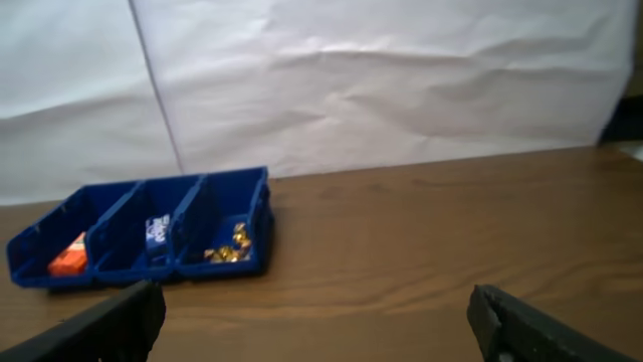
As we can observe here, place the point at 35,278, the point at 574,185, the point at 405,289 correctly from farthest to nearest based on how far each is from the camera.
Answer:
the point at 574,185 > the point at 35,278 > the point at 405,289

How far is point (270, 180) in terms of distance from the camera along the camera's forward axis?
642mm

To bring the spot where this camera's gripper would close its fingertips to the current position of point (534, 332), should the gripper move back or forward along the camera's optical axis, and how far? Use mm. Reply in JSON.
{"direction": "back", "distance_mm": 29}

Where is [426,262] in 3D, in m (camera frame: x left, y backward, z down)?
(-0.128, -0.395, 0.095)

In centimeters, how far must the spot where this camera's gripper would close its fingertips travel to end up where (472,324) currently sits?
4.8

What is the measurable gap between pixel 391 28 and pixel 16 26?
1.970 ft

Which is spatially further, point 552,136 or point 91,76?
point 552,136

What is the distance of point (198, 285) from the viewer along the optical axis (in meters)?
0.404

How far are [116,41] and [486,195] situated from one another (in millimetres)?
642

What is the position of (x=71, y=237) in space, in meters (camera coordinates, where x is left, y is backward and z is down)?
(0.354, -0.466, 0.077)

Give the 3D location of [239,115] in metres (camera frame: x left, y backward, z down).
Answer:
(0.141, -0.578, -0.121)

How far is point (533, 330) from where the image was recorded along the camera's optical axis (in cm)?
7.1

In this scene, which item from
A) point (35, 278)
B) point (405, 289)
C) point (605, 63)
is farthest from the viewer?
point (605, 63)

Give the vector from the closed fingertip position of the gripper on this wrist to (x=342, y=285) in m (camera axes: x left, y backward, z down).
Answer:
(-0.026, -0.280, 0.086)

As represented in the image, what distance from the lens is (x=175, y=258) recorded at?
37.9cm

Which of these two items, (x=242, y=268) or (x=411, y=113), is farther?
(x=411, y=113)

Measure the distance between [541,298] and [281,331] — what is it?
0.870 feet

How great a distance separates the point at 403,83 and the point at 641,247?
1.246 feet

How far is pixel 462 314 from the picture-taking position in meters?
0.326

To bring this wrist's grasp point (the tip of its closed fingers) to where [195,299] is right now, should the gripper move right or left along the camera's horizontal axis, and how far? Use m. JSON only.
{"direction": "left", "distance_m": 0.146}

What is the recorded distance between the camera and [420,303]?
344mm

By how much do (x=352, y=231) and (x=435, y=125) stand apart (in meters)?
0.268

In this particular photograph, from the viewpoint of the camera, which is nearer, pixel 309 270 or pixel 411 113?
pixel 309 270

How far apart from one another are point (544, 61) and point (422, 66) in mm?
205

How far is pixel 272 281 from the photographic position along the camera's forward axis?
39.7 cm

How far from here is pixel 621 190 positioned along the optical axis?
485mm

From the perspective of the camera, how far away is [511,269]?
1.215ft
